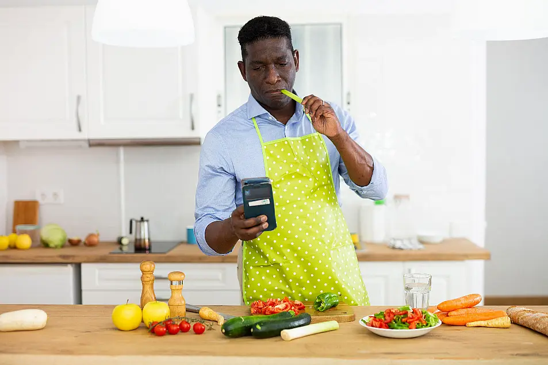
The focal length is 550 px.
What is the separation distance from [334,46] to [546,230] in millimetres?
2680

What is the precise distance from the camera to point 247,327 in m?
1.42

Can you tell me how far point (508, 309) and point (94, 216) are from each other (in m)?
2.67

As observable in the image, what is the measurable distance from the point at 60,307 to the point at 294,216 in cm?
81

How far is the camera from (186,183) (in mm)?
3506

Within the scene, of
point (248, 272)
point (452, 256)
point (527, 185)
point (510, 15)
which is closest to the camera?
point (510, 15)

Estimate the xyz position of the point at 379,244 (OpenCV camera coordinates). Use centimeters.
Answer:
(61, 36, 324)

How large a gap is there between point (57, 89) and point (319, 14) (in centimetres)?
158

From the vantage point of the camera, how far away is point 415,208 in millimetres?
3414

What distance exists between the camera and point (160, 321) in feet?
4.93

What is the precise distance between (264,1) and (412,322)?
2.24m

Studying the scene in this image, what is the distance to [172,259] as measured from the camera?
117 inches

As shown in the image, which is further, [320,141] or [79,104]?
[79,104]

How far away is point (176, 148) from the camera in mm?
3500

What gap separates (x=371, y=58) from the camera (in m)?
3.38

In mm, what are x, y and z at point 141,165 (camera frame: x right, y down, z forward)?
(-839, -109, 3506)

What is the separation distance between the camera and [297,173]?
1917 millimetres

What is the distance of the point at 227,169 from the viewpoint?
1.88 m

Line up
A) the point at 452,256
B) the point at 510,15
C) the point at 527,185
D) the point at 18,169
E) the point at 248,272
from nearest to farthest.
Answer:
1. the point at 510,15
2. the point at 248,272
3. the point at 452,256
4. the point at 18,169
5. the point at 527,185

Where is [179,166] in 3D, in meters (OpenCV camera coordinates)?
(-0.60, -0.10, 3.51)

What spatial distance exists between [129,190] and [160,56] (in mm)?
903

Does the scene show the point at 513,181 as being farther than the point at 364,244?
Yes

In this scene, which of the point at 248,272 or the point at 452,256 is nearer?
the point at 248,272
